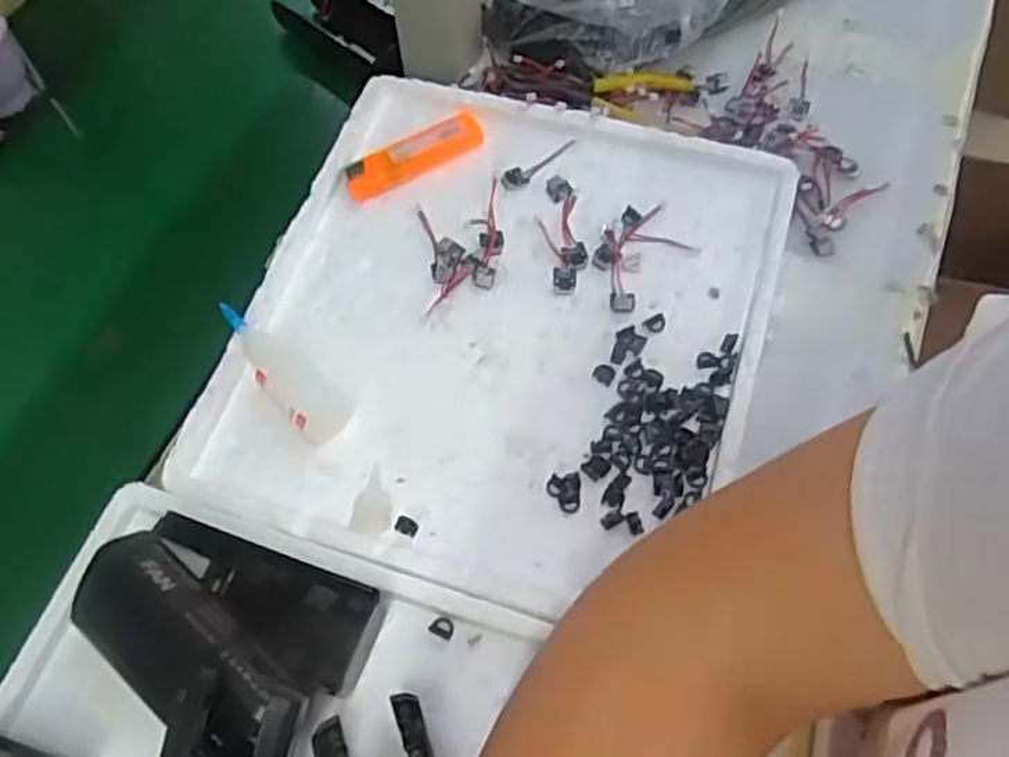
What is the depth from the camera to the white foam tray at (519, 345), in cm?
42.4
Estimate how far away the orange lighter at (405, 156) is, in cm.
46.5
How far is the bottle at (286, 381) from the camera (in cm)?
40.7
